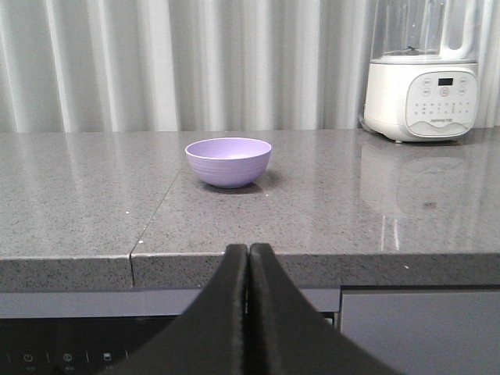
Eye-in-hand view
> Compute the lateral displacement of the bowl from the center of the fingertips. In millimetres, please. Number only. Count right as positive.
-24
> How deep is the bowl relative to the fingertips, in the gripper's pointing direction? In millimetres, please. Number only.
409
